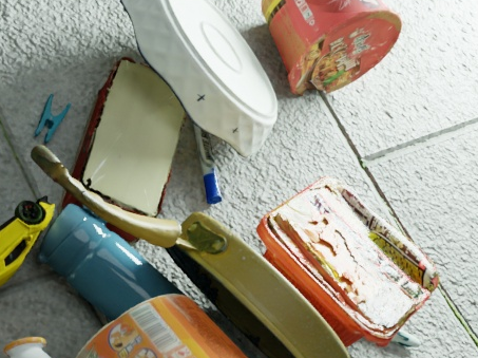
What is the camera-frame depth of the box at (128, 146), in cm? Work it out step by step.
Edges: (156, 72), (112, 204)
True size across the view ~ 13.2 cm
Size in pixels = sqrt((156 - 112)**2 + (204 - 72)**2) = 139 px
Focal length ~ 970 px
Depth = focal length * true size / size in pixels = 970 * 13.2 / 139 = 92.1 cm
